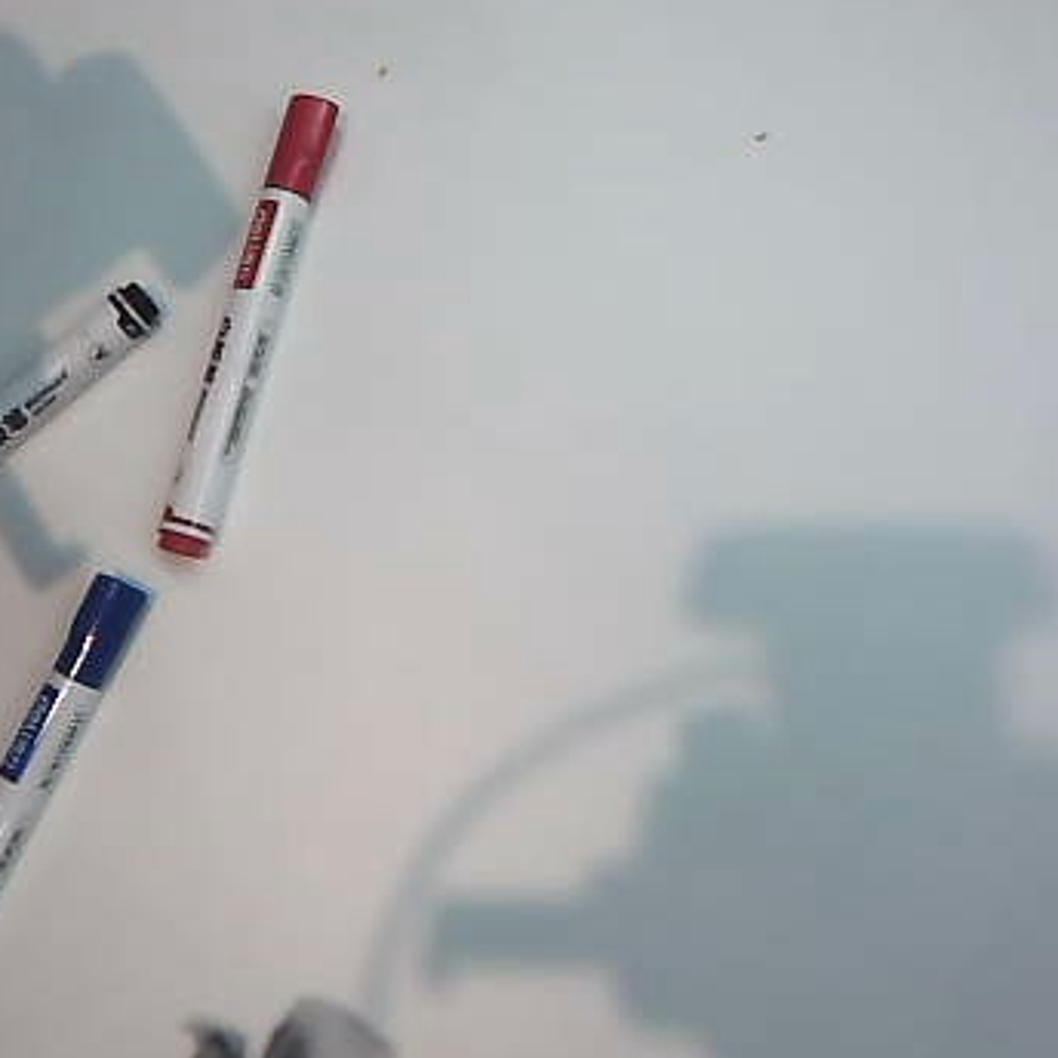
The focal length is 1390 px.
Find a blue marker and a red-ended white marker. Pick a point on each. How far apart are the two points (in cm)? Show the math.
Blue marker: pixel (41, 748), depth ≈ 40.1 cm
Red-ended white marker: pixel (244, 339), depth ≈ 41.5 cm
Difference across the image ≈ 13.2 cm
Depth difference = 41.5 − 40.1 = 1.4 cm
Straight-line distance = √(difference across the image² + depth difference²) = √(13.2² + 1.4²) = 13.3 cm
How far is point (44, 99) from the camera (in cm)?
44.9
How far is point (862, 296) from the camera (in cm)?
40.8
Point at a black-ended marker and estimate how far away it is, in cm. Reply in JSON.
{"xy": [121, 318], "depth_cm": 42.0}
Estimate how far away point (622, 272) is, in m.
0.417
